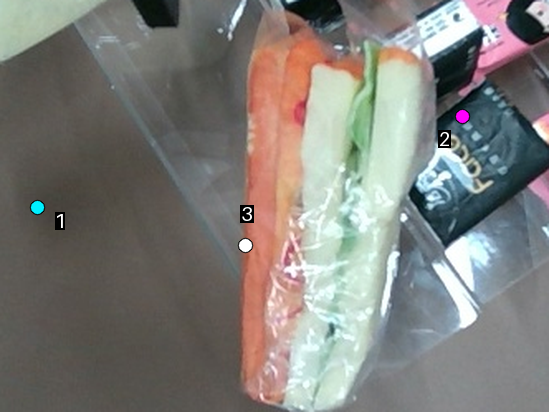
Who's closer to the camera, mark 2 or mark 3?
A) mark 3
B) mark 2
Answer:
A
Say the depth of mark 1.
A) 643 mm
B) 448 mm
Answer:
B
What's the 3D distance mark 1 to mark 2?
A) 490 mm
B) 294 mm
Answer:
B
